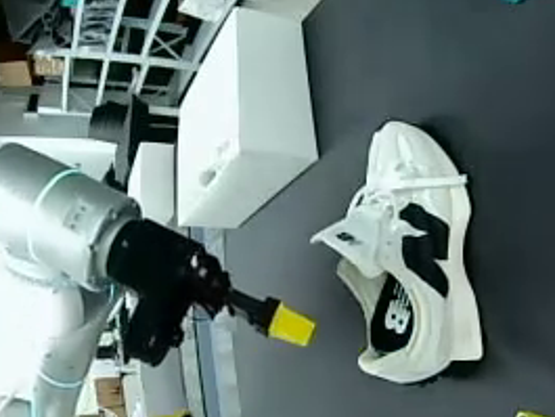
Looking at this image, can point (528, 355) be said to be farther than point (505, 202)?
No

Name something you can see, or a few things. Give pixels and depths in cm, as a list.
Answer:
- shoe [411, 271]: 39.4 cm

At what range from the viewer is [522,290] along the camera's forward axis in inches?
14.24

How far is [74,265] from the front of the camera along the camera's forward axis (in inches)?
14.38

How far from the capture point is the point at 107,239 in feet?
1.21

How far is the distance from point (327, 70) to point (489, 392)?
1.816ft

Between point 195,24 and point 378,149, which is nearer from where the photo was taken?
point 378,149

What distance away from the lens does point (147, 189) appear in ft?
5.75

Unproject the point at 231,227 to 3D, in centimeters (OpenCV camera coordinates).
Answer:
(-10.5, 4.2, 100.0)

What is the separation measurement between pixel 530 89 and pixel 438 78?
133mm

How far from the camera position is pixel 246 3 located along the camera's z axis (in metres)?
3.49

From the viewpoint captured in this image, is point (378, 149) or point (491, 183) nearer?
point (491, 183)

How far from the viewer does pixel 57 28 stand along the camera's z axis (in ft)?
10.90

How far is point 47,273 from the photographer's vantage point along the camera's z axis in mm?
407

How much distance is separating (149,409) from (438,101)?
7.833ft

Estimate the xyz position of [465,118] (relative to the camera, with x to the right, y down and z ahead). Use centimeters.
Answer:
(20.2, -10.3, 44.5)

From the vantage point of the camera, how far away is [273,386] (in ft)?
2.72

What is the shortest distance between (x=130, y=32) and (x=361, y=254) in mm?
4619
